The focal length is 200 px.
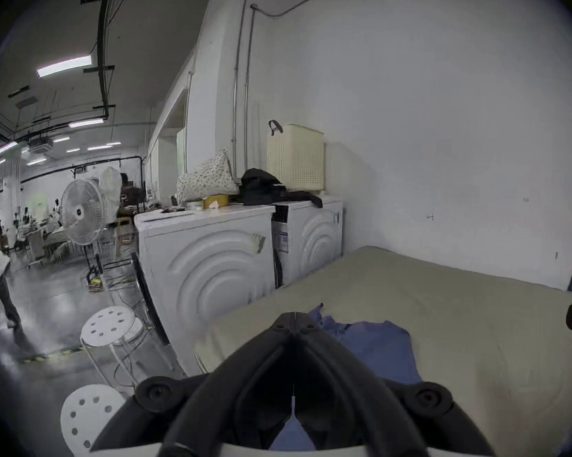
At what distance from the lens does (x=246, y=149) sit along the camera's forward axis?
1668 millimetres

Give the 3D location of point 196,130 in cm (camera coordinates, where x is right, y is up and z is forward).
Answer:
(-91.3, 99.1, 170.5)

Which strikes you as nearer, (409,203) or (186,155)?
(409,203)

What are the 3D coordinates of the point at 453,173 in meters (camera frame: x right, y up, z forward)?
(0.977, 0.331, 0.841)

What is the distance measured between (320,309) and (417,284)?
0.48 metres

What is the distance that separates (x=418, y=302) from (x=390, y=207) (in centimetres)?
75.4

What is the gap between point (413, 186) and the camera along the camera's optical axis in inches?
41.19

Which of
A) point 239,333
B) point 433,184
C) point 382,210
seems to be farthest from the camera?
point 382,210

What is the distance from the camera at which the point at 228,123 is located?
4.910 feet

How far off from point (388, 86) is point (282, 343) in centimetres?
154.7

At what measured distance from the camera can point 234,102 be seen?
148.4 centimetres

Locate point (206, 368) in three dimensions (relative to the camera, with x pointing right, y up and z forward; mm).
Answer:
(-228, -389, 432)

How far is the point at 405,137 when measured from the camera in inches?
40.13

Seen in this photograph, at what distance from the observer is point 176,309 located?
57.5cm

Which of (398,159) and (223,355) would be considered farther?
(398,159)

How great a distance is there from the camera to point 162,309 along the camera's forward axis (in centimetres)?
53.7

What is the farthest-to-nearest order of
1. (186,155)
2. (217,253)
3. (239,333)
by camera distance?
(186,155) > (217,253) > (239,333)

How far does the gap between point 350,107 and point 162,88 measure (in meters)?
4.77

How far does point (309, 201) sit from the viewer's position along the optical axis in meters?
1.03

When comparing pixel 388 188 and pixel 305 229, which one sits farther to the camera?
pixel 388 188

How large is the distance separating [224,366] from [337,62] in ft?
6.16

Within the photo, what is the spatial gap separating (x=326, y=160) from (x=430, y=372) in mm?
1490

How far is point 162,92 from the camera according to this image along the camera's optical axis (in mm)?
3488
